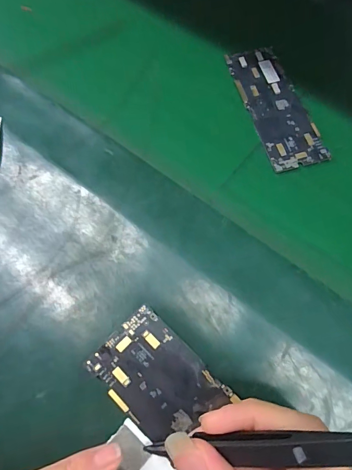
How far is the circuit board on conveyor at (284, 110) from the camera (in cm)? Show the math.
Edge pixels: (252, 50), (304, 166)
Physical span ≈ 10.2 cm
Span in pixels = √((304 - 252)² + (166 - 50)²) = 127 px
Focal length ≈ 340 px
Depth = focal length × physical span / span in pixels = 340 × 10.2 / 127 = 27.3 cm
